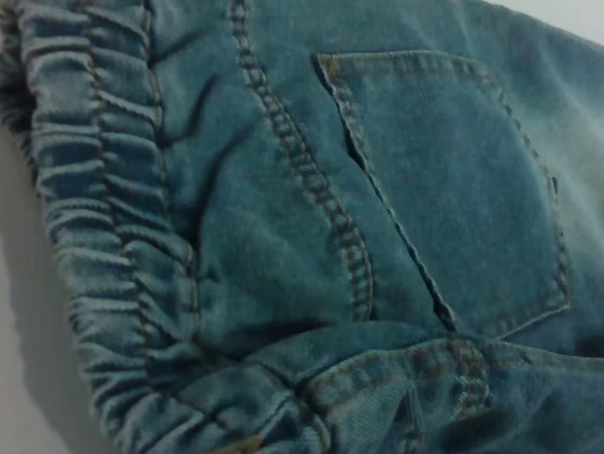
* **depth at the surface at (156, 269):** 26.7 cm.
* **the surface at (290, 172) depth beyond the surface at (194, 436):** 8.3 cm.
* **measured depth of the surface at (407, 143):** 39.2 cm.
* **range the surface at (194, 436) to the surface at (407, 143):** 20.2 cm.
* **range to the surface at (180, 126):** 29.0 cm.
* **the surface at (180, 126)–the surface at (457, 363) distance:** 13.7 cm.
